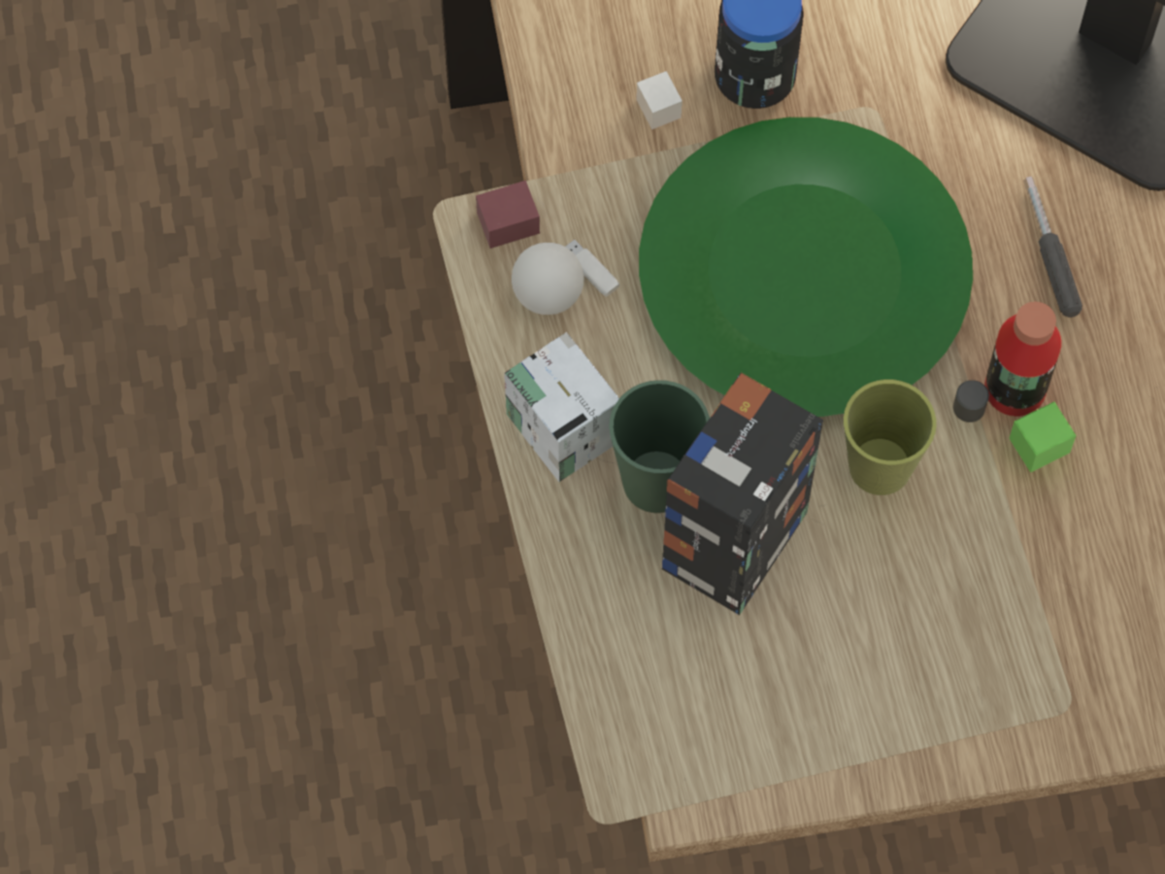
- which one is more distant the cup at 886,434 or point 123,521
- Point 123,521
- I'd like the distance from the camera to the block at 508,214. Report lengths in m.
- 2.54 meters
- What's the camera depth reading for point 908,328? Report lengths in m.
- 2.52 meters
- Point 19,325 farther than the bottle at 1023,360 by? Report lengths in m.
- 1.02 meters
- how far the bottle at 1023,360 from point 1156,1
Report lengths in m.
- 0.32 meters
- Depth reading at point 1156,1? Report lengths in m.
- 2.51 meters
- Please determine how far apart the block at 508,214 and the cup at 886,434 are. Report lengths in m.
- 0.35 meters
